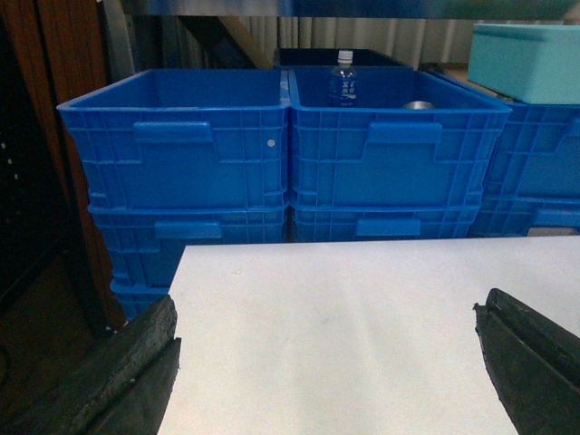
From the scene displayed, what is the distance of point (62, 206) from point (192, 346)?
0.74m

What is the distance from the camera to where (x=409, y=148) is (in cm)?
53.8

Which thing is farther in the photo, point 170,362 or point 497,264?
point 497,264

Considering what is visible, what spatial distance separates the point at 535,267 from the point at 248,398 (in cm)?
45.2

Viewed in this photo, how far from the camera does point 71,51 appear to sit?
796 mm

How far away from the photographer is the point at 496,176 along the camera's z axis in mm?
612

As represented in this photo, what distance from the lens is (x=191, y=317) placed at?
44.7cm

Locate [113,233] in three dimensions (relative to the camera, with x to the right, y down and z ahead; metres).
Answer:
(-0.293, 0.011, 0.581)

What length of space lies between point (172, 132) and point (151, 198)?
115 mm

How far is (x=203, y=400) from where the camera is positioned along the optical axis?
0.35 metres

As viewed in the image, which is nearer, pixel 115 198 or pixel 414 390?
pixel 414 390

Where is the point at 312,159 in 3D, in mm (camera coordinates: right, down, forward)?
(20, -98, 544)

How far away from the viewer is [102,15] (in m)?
0.77

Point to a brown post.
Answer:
(63,136)

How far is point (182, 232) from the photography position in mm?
570

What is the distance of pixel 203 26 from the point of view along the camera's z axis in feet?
3.98

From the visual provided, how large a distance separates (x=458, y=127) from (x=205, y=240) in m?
0.42

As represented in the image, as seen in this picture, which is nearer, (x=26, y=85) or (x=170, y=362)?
(x=170, y=362)
